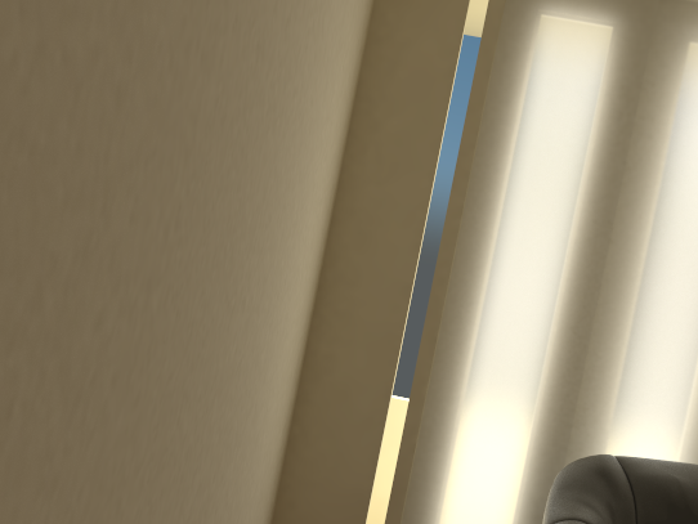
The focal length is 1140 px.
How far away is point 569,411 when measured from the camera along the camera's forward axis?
423 cm

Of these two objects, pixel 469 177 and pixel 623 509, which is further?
pixel 469 177

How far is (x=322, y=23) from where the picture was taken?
3.06 m

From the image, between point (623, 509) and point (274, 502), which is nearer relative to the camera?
point (623, 509)

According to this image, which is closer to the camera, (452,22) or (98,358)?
(98,358)

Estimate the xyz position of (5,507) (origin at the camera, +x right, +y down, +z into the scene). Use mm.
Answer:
(-391, 280, 1287)

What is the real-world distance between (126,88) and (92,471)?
559mm

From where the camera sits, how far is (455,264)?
426 cm

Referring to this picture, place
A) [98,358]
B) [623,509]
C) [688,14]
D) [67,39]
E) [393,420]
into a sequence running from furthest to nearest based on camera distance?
[393,420] > [688,14] > [623,509] > [98,358] > [67,39]

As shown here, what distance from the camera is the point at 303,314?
399 cm

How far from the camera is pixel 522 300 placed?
13.9 ft

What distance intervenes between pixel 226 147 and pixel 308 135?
1113 millimetres

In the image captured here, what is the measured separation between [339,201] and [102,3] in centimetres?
304

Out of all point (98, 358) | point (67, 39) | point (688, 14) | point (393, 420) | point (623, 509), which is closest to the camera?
point (67, 39)

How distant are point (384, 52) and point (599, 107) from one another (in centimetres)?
82

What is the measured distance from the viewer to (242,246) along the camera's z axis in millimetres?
2505

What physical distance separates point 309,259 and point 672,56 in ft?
5.09

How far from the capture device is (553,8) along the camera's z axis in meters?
4.24

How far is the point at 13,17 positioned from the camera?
1.05 meters

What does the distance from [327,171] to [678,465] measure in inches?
62.1

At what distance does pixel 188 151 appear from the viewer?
1.83m

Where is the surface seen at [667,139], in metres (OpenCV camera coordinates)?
(1.16, -0.45, 4.21)

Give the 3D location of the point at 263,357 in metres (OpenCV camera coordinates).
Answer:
(-0.24, 0.27, 3.18)
